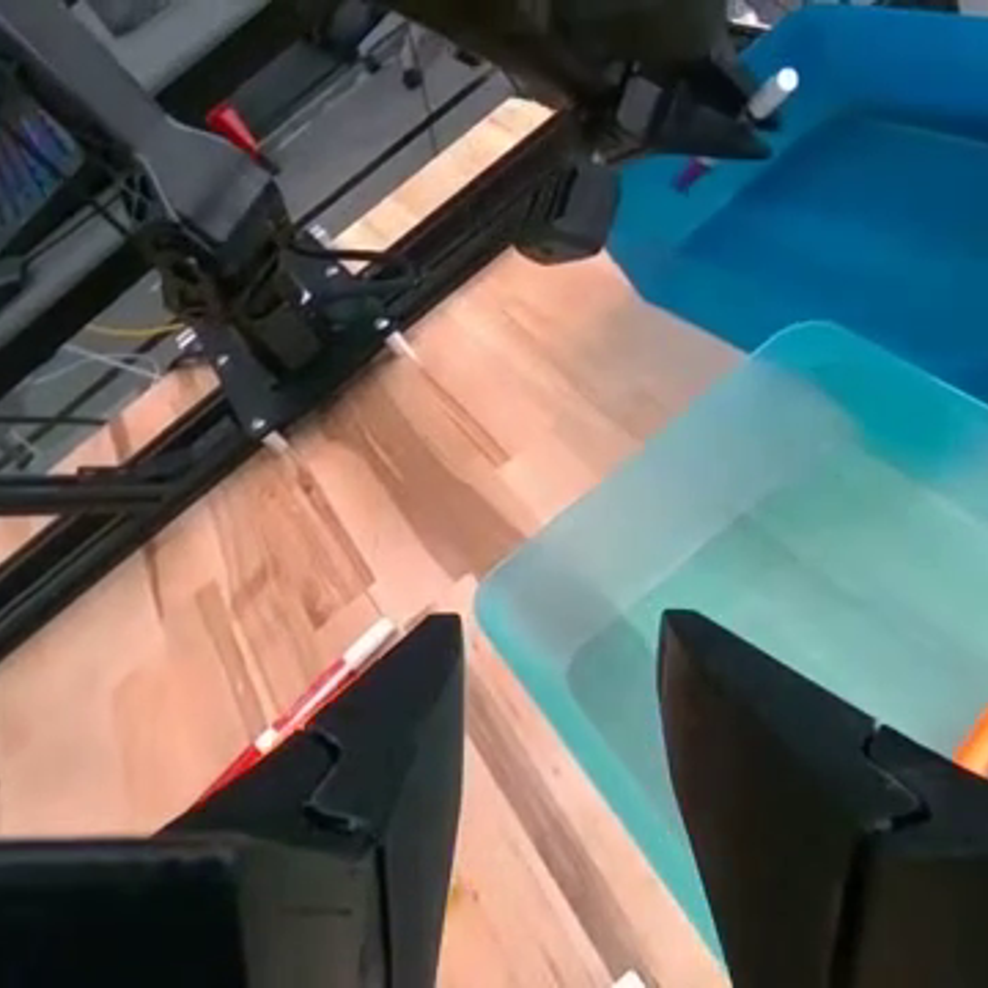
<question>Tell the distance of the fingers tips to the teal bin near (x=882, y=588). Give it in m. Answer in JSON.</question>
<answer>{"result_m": 0.280}</answer>
